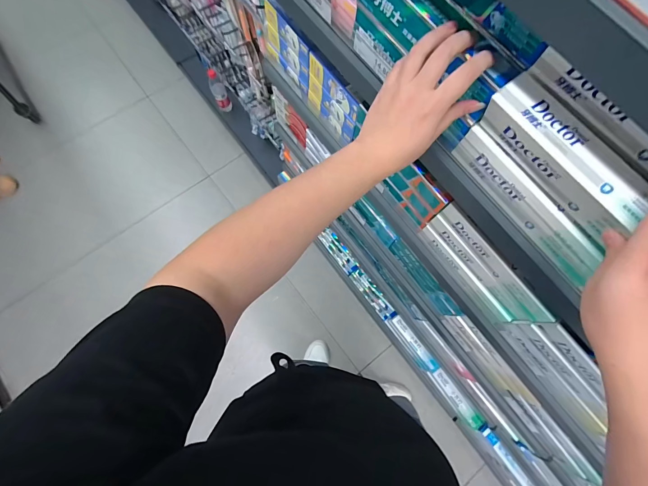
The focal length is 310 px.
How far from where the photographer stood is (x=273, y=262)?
0.337m

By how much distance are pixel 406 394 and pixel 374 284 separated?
1.716ft

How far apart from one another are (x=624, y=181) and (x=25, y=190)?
217.0cm

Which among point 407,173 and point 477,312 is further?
point 477,312

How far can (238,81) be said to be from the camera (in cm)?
131.0

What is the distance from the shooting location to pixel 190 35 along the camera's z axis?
1.349 metres

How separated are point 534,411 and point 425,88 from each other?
0.780 metres

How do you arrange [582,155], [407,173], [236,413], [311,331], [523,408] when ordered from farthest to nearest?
1. [311,331]
2. [523,408]
3. [407,173]
4. [236,413]
5. [582,155]

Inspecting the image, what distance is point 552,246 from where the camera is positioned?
0.381 meters

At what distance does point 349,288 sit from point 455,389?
20.55 inches

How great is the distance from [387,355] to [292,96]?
3.511 ft

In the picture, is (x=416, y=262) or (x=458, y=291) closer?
(x=458, y=291)

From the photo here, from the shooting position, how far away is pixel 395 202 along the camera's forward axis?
25.78 inches

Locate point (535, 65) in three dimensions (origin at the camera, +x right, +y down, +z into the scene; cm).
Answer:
(22.0, -18.5, 32.6)

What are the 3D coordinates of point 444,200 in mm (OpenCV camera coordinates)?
(195, -69, 507)

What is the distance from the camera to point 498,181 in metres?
0.390

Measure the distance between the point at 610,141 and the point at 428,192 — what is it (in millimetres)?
247

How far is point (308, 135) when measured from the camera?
0.861 m

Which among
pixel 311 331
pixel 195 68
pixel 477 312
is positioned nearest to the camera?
pixel 477 312

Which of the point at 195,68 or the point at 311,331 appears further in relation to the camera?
the point at 195,68

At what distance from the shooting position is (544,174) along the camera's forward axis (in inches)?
12.91

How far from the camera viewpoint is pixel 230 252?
316 mm

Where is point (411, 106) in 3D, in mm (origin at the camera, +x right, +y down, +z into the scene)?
(95, -148, 340)
